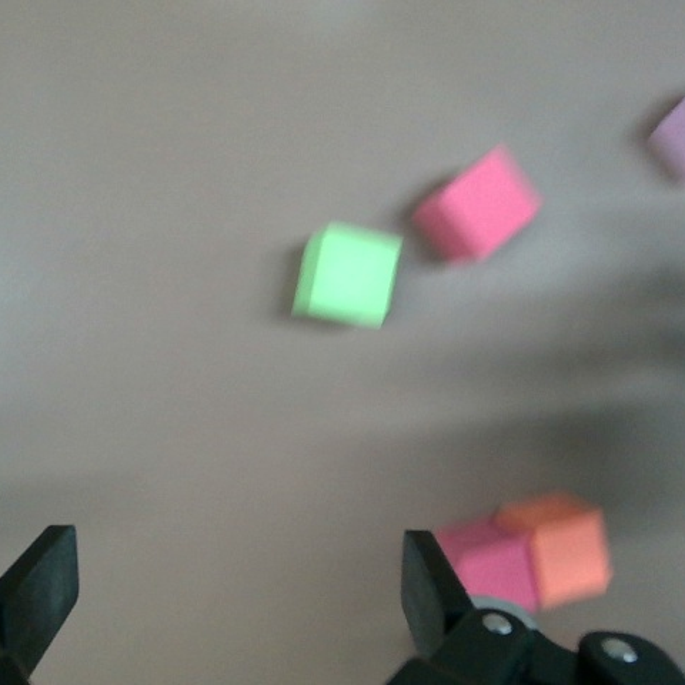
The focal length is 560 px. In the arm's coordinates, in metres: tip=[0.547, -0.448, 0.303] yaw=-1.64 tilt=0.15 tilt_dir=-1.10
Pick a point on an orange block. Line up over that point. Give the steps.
Orange block: pixel (571, 560)
Going straight down, the gripper lands at: (218, 418)
Error right in the image ~ 0.286 m
Error up in the image ~ -0.122 m
Image right, in the arm's axes = (cos(yaw), sin(yaw)) = (cos(-1.64), sin(-1.64)) = (-0.069, -0.998)
Image up, in the arm's axes = (-sin(yaw), cos(yaw)) = (0.998, -0.069)
Move = error right * image right + error up * image up = 0.286 * (-0.069, -0.998) + (-0.122) * (0.998, -0.069) = (-0.141, -0.277) m
Goal = tip + move = (0.547, -0.448) + (-0.141, -0.277) = (0.406, -0.725) m
Distance to move = sqrt((-0.141)**2 + (-0.277)**2) = 0.311 m
Lined up to begin with (within 0.02 m)? 0.311 >= 0.02, so no
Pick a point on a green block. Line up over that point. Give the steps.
Green block: pixel (348, 267)
Going straight down, the gripper lands at: (218, 418)
Error right in the image ~ 0.100 m
Error up in the image ~ 0.120 m
Image right, in the arm's axes = (cos(yaw), sin(yaw)) = (cos(-1.64), sin(-1.64)) = (-0.069, -0.998)
Image up, in the arm's axes = (-sin(yaw), cos(yaw)) = (0.998, -0.069)
Move = error right * image right + error up * image up = 0.100 * (-0.069, -0.998) + 0.120 * (0.998, -0.069) = (0.113, -0.108) m
Goal = tip + move = (0.547, -0.448) + (0.113, -0.108) = (0.660, -0.556) m
Distance to move = sqrt(0.113**2 + (-0.108)**2) = 0.156 m
Lined up to begin with (within 0.02 m)? 0.156 >= 0.02, so no
